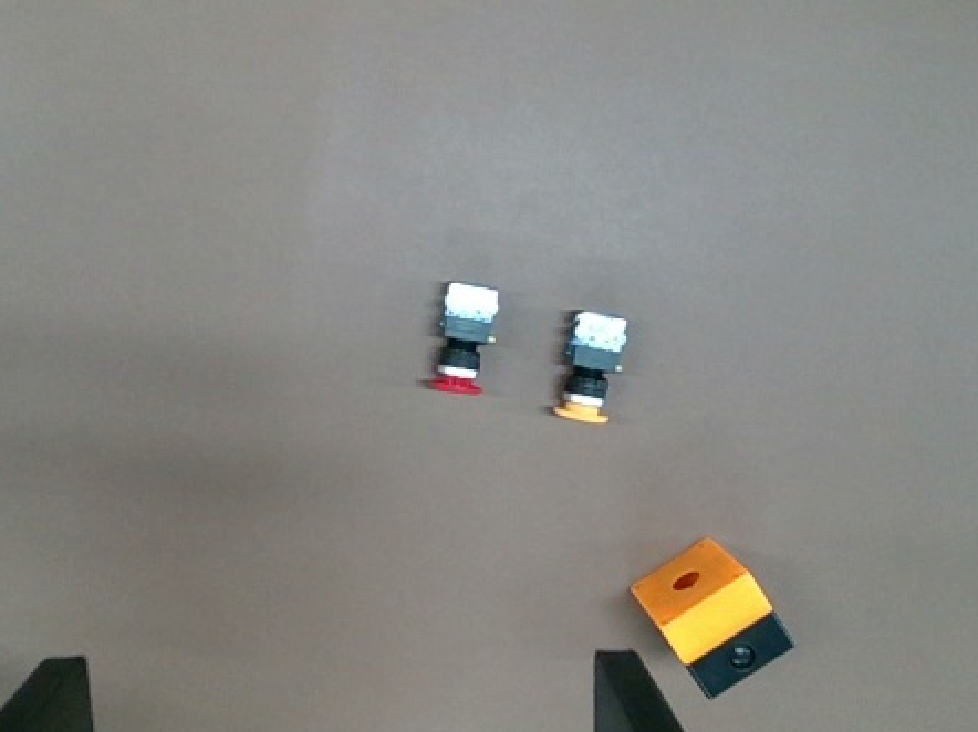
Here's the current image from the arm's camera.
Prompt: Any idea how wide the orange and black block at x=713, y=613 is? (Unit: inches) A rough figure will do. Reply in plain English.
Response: That'd be about 3 inches.

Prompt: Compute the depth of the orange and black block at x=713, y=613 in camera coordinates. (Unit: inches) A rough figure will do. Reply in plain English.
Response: 23 inches.

